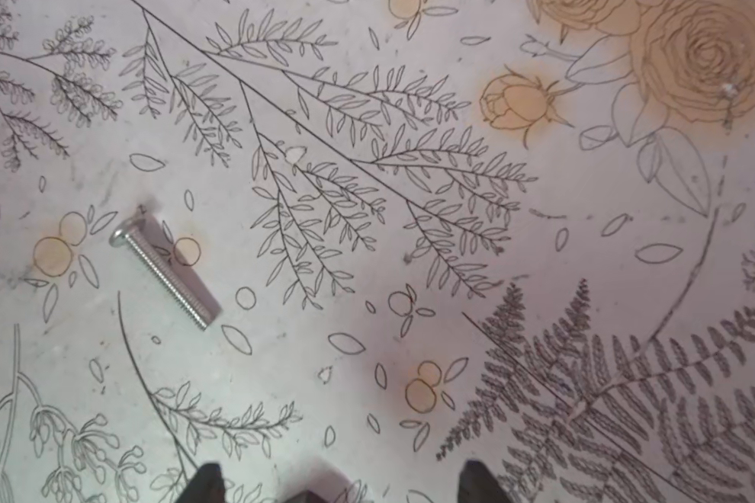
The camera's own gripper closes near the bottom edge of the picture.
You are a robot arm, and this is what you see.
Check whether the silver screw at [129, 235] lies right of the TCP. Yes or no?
no
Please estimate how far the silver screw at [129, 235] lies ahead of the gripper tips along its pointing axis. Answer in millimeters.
67
